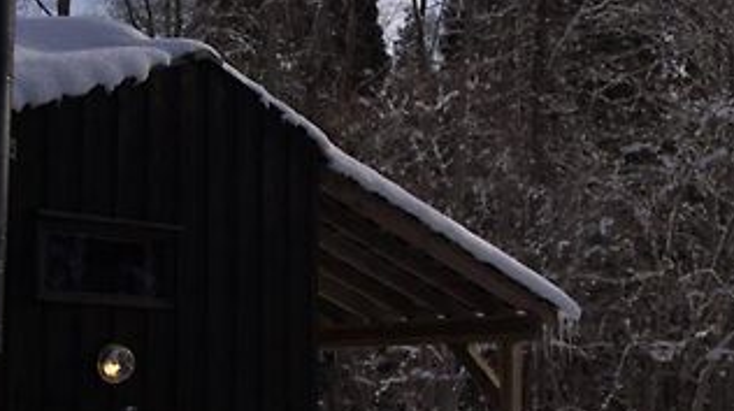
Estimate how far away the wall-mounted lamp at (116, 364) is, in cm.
756.6
